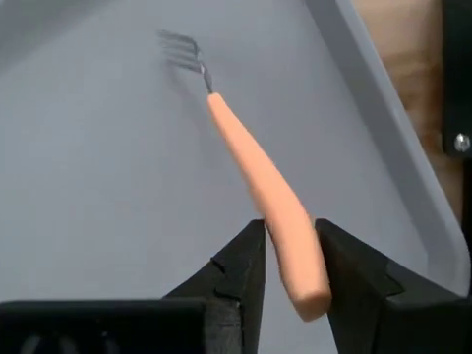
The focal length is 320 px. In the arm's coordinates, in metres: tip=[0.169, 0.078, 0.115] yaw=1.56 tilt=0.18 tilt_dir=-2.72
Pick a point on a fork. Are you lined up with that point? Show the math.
Fork: at (263, 182)
Going straight down, the gripper lands at: (291, 232)
Offset right in the image ≈ -0.010 m
Offset up in the image ≈ 0.017 m
Image right, in the arm's axes = (cos(yaw), sin(yaw)) = (cos(1.56), sin(1.56)) = (0.011, 1.000)
Image up, in the arm's axes = (-sin(yaw), cos(yaw)) = (-1.000, 0.011)
Move = offset right × image right + offset up × image up = -0.010 × (0.011, 1.000) + 0.017 × (-1.000, 0.011) = (-0.017, -0.010) m
New position = tip + move = (0.169, 0.078) + (-0.017, -0.010) = (0.152, 0.068) m
Length of the move = √((-0.017)² + (-0.010)²) = 0.01972 m
Lined up (within 0.02 m)? 0.01972 < 0.02, so yes
